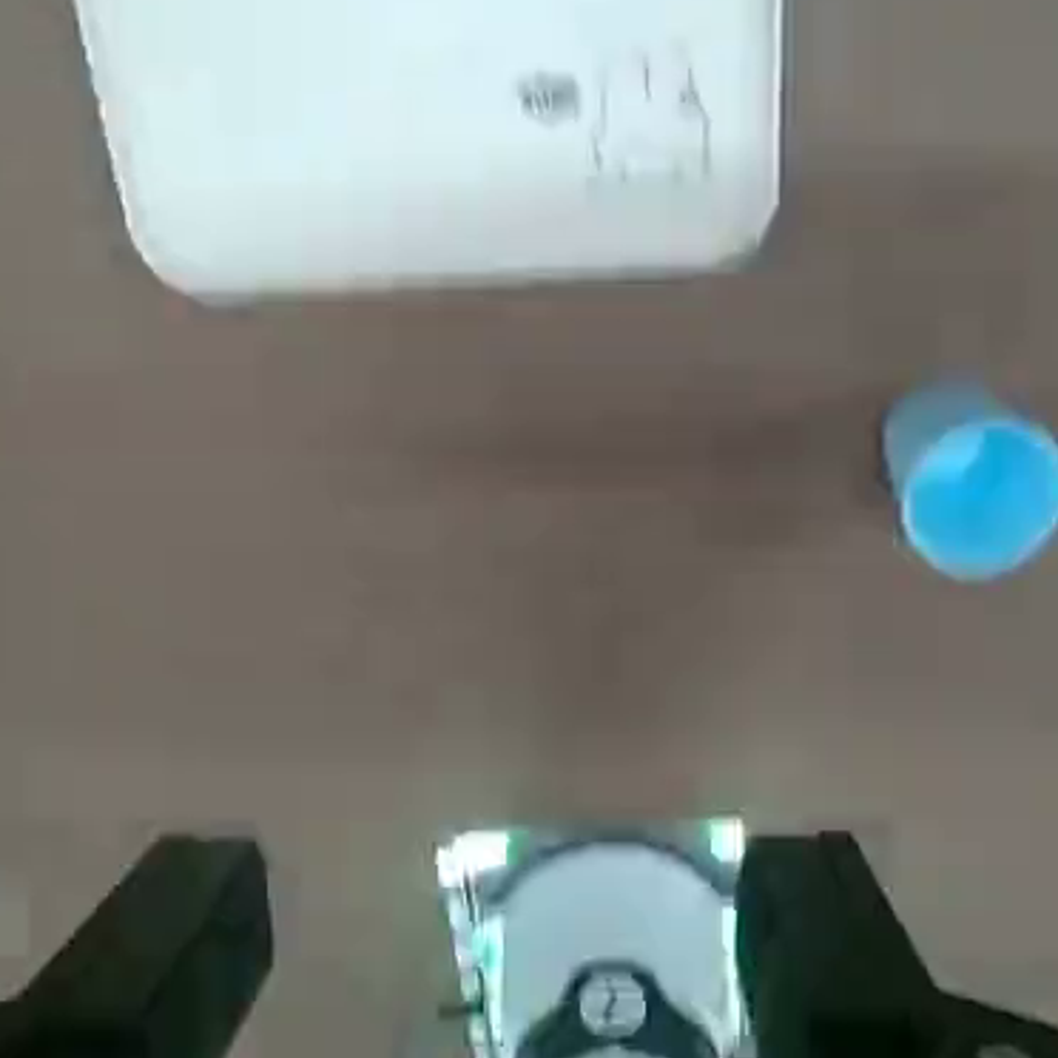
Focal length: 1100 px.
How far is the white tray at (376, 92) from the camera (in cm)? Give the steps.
True size ≈ 31.5 cm
Opposite edges: (86, 59), (783, 59)
Size in pixels = 783 - 86 = 697 px
Depth = focal length * true size / size in pixels = 1100 * 31.5 / 697 = 49.7 cm
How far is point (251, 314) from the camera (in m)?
0.547
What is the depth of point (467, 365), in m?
0.560
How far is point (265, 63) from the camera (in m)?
0.495
